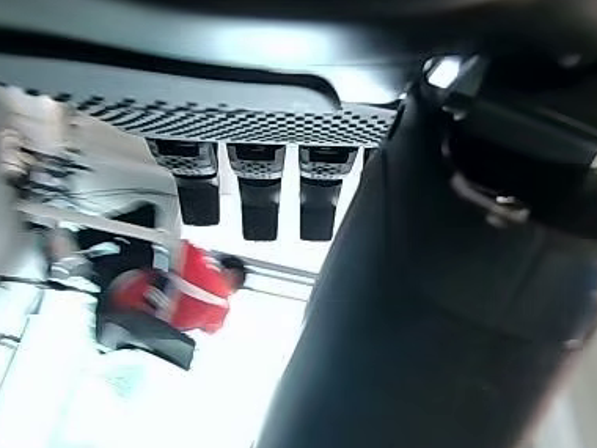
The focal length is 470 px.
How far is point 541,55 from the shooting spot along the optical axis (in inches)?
2.14

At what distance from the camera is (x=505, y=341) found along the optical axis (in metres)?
0.06

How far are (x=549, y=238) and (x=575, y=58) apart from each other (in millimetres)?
21

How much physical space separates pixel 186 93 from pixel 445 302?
45mm

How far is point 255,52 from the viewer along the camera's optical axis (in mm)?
54

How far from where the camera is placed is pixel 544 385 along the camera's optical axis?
6.4cm

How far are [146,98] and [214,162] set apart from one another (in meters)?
0.07

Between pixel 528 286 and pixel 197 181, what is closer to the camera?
pixel 528 286

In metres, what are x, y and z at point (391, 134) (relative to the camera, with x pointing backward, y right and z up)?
(-0.067, 0.013, 0.013)

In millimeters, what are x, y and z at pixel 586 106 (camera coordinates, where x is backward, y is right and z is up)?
(-56, 34, 14)

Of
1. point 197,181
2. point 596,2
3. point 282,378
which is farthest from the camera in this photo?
point 197,181

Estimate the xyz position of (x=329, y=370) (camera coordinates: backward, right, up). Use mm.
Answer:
(-69, 4, -21)

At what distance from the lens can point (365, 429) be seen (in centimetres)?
6.9

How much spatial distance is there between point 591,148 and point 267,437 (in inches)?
2.49

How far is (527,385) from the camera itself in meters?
0.06

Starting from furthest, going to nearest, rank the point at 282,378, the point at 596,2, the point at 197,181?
the point at 197,181 → the point at 282,378 → the point at 596,2

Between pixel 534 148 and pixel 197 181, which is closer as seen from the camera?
pixel 534 148

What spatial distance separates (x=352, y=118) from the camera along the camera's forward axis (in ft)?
0.23

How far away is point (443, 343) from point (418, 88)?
3.4cm

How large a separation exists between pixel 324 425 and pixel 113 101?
5.7 cm

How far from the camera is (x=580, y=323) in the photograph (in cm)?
6.0

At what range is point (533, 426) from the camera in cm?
6.7

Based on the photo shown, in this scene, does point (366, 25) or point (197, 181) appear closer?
point (366, 25)
